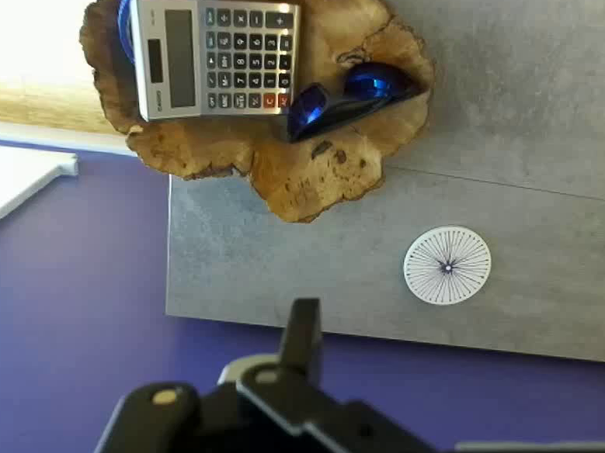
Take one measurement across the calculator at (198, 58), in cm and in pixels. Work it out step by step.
Real span ~ 14.2 cm
Endpoints: (134, 58), (296, 58)
Apparent span = 296 - 134 = 162 px
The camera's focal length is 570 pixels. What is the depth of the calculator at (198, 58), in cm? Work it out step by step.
Distance = focal length * real span / apparent span = 570 * 14.2 / 162 = 50.0 cm
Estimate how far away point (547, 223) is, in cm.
67.6
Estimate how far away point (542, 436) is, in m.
0.651
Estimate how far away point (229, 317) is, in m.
0.703
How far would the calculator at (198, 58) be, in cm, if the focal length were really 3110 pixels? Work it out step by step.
Distance = focal length * real span / apparent span = 3110 * 14.2 / 162 = 272.6 cm
